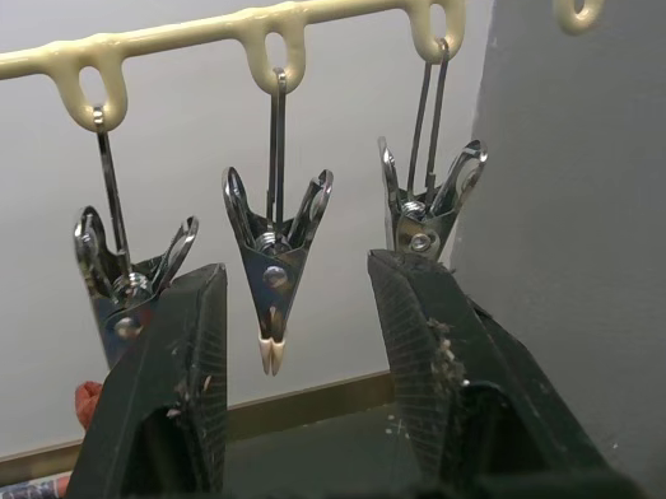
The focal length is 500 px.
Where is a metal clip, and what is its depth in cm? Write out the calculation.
Location: (275, 245)
Opposite edges: (227, 208), (315, 233)
Span in the image = √((315 - 227)² + (233 - 208)²) = 91 px
Real span ≈ 2.9 cm
Depth = focal length × real span / span in the image = 500 × 2.9 / 91 = 15.9 cm
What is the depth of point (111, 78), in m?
0.139
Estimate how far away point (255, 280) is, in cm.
15.6
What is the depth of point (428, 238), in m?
0.230
